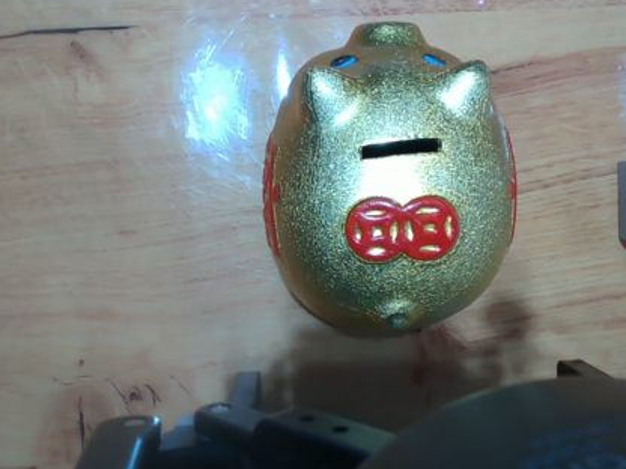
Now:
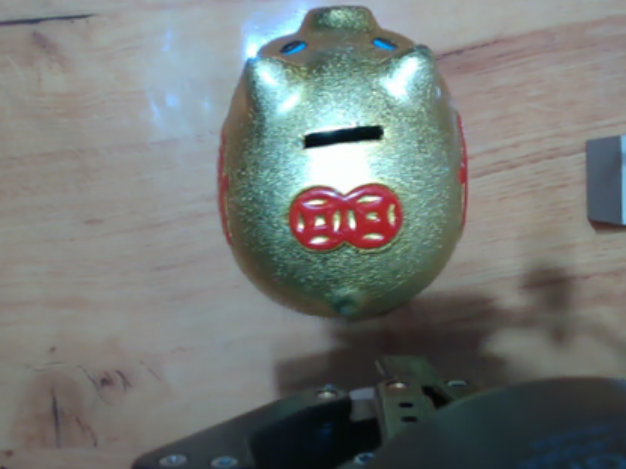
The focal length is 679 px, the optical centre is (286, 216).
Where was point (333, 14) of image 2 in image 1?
[384, 29]
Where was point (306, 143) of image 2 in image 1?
[363, 154]
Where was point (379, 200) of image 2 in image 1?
[437, 212]
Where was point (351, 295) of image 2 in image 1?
[404, 307]
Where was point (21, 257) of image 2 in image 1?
[51, 268]
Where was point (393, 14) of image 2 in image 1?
[432, 33]
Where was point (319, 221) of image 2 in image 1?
[377, 232]
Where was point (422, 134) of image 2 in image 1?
[477, 148]
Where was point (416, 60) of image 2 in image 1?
[472, 75]
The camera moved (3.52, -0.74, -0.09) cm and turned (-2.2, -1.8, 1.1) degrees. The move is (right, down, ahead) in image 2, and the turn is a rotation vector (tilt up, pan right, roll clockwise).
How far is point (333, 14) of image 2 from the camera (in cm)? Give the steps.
Same point in image 1: (384, 29)
Lens distortion: small
Corrected for the turn = (384, 29) rotated by (2.2, 1.8, -1.1) degrees = (403, -2)
Parallax in x = 403 - 333 = 70 px
Pixels from centre = 403 - 286 = 117 px
Depth = (focal length * move right - pixels from centre * move ahead) / parallax = (679 * 3.52 - 117 * (-0.09)) / 70 = (2390.08 - (-10.53)) / 70 = 2400.61 / 70 = 34.3 cm
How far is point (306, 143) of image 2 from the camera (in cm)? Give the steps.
Same point in image 1: (363, 154)
Lens distortion: small
Corrected for the turn = (363, 154) rotated by (2.2, 1.8, -1.1) degrees = (384, 126)
Parallax in x = 384 - 306 = 78 px
Pixels from centre = 384 - 286 = 98 px
Depth = (focal length * move right - pixels from centre * move ahead) / parallax = (679 * 3.52 - 98 * (-0.09)) / 78 = (2390.08 - (-8.82)) / 78 = 2398.9 / 78 = 30.8 cm
